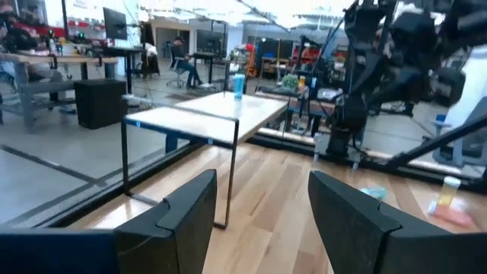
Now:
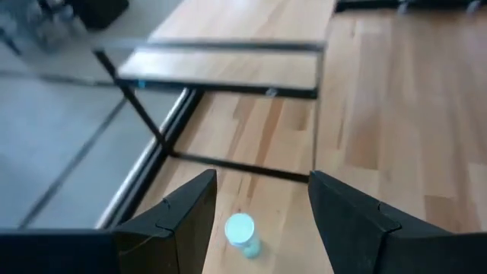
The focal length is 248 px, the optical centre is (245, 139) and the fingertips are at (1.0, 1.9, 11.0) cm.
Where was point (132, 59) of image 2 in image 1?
[137, 114]
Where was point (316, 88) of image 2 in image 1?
[233, 143]
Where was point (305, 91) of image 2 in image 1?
[227, 144]
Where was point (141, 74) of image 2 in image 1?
[139, 120]
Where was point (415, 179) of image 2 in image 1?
[295, 241]
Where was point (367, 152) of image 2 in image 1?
[268, 221]
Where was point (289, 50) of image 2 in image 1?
[224, 119]
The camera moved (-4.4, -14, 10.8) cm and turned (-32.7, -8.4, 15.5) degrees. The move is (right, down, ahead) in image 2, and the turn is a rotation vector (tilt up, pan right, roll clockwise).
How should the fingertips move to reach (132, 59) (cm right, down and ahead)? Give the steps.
In image 1: (137, 114)
Lens distortion: small
With the camera's turn undone = (137, 114) rotated by (32.7, 8.4, -15.5) degrees = (136, -14)
Shift in y = -14 - 59 = -73 px
Pixels from centre = -14 - 139 = -153 px
Depth = (focal length * move down - pixels from centre * move ahead) / shift = (248 * (-14) - (-153) * 10.8) / (-73) = (-3472 - (-1652.4)) / (-73) = -1819.6 / (-73) = 24.9 cm
Right of the camera = (x - centre x) * depth / focal length = (132 - 245) * 24.9 / 248 = -11.3 cm
Down from the camera = (y - centre y) * depth / focal length = (59 - 139) * 24.9 / 248 = -8.0 cm
From the fingertips = (right, down, depth) - fingertips = (-11.3, -8.0, 24.9) - (1.0, 1.9, 11.0) = (-12.3, -9.9, 13.9) cm
Would the fingertips close on that exact spot? no
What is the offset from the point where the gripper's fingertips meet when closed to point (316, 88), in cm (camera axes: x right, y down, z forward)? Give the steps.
In image 1: (233, 143)
Lens distortion: small
With the camera's turn undone = (233, 143) rotated by (32.7, 8.4, -15.5) degrees = (251, -15)
Shift in y = -15 - 88 = -103 px
Pixels from centre = -15 - 139 = -154 px
Depth = (focal length * move down - pixels from centre * move ahead) / shift = (248 * (-14) - (-154) * 10.8) / (-103) = (-3472 - (-1663.2)) / (-103) = -1808.8 / (-103) = 17.6 cm
Right of the camera = (x - centre x) * depth / focal length = (316 - 245) * 17.6 / 248 = 5.0 cm
Down from the camera = (y - centre y) * depth / focal length = (88 - 139) * 17.6 / 248 = -3.6 cm
From the fingertips = (right, down, depth) - fingertips = (5.0, -3.6, 17.6) - (1.0, 1.9, 11.0) = (4.0, -5.5, 6.6) cm
Would the fingertips close on that exact spot? no
